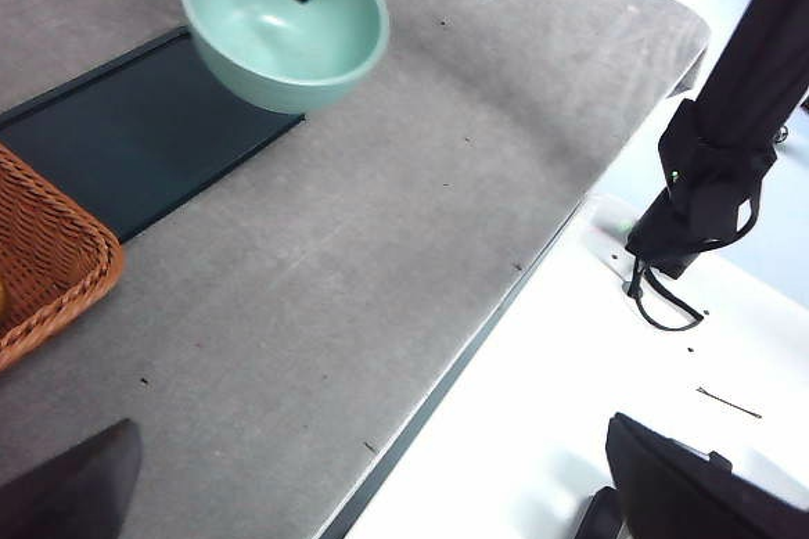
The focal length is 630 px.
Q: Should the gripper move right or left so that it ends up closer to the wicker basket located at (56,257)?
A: Left.
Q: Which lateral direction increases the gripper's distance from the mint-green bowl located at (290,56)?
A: Right.
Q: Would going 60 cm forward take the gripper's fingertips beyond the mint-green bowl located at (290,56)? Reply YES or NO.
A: YES.
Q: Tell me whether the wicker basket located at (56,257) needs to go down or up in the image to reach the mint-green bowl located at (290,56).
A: Up.
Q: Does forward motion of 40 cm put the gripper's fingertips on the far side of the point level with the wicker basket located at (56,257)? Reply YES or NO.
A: YES.
